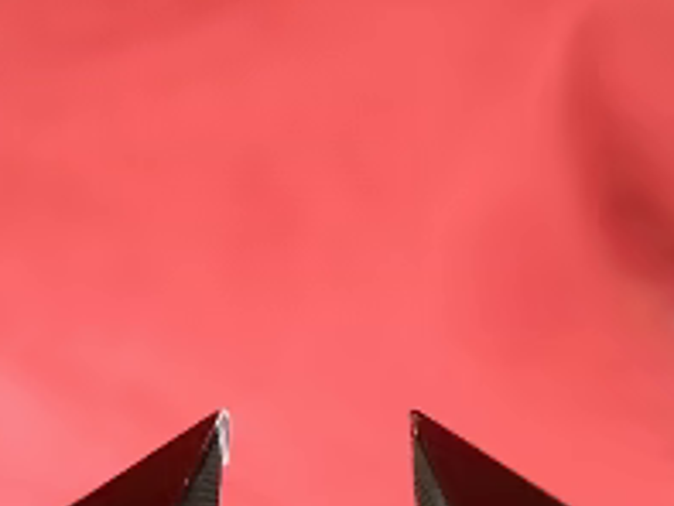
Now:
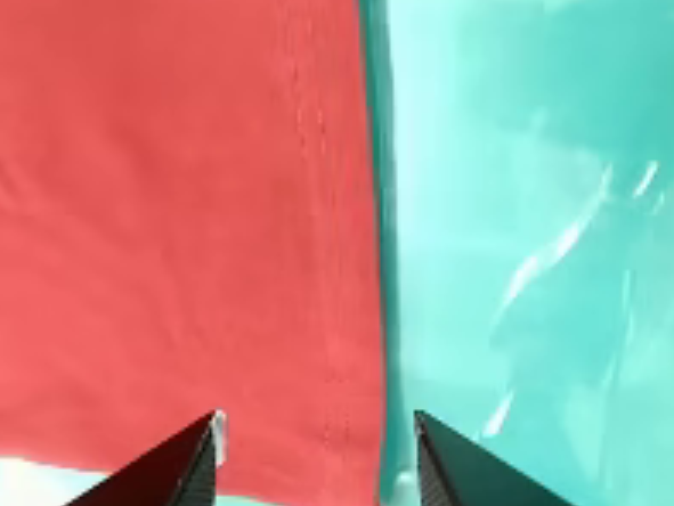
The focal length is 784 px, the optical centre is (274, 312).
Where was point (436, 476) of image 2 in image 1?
on the gripper
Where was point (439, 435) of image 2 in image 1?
on the gripper
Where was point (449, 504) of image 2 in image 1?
on the gripper
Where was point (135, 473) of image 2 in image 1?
on the gripper
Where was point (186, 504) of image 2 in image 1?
on the gripper
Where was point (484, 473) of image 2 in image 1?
on the gripper
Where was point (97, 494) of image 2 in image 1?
on the gripper
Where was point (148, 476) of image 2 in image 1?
on the gripper
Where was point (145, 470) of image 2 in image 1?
on the gripper
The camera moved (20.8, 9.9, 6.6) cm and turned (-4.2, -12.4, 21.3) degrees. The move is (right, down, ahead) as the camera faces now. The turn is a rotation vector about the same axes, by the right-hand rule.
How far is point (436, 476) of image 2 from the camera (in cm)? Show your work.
Same point in image 1: it moves with the camera, so can't triangulate
Depth by eye: about 14.8 cm
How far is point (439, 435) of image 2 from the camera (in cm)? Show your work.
Same point in image 1: it moves with the camera, so can't triangulate
Depth by eye: about 15.2 cm
